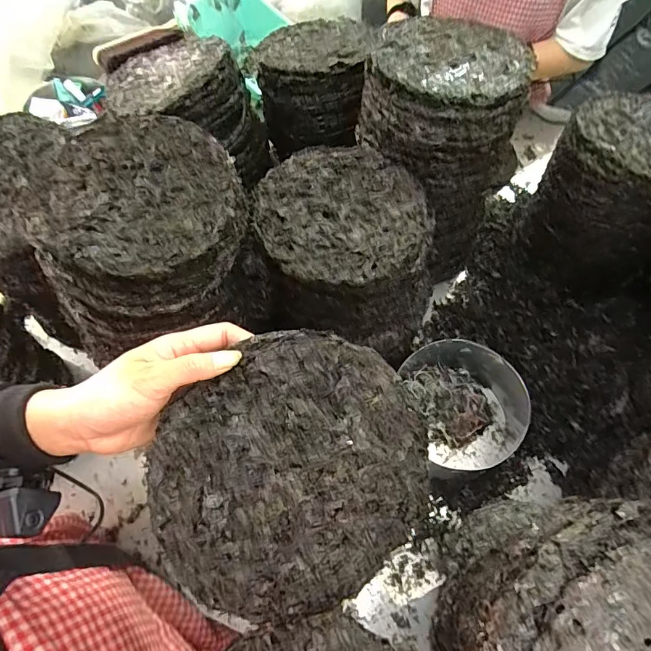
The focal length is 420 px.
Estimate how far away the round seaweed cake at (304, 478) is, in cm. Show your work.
Endpoints: (286, 331), (286, 619)
True size ≈ 20.8 cm
Size in pixels = 619 - 331 = 288 px
Depth = focal length * true size / size in pixels = 420 * 20.8 / 288 = 30.3 cm
